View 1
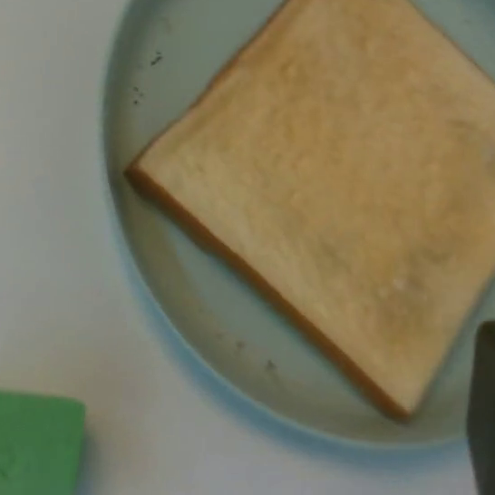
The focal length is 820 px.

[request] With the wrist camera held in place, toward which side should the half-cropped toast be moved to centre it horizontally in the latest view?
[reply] Left
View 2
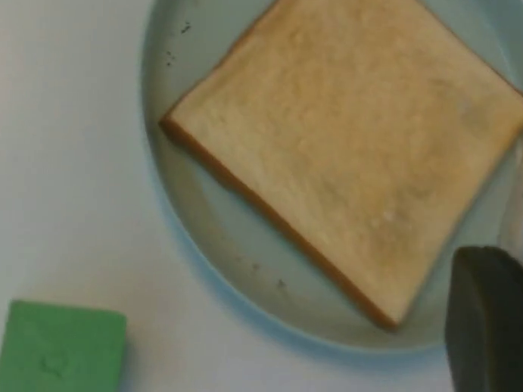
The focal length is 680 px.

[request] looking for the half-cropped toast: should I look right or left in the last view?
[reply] Right
